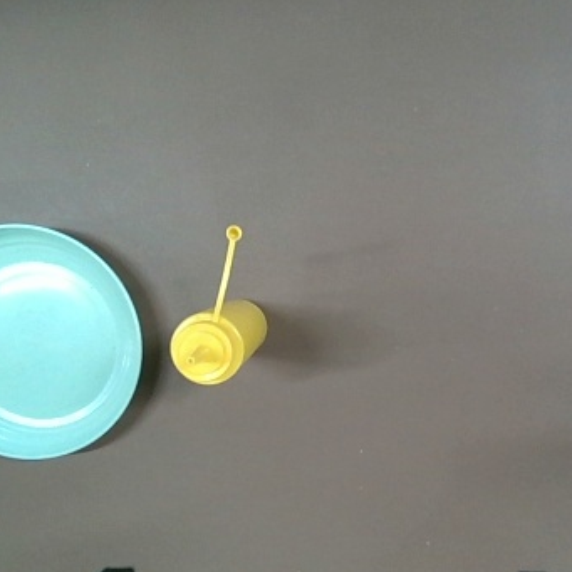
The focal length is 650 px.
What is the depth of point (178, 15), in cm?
52.6
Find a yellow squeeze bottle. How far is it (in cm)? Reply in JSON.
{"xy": [212, 343], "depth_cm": 41.6}
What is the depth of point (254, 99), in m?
0.536
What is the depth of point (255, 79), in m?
0.534
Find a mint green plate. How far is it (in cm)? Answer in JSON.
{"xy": [22, 326], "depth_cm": 55.4}
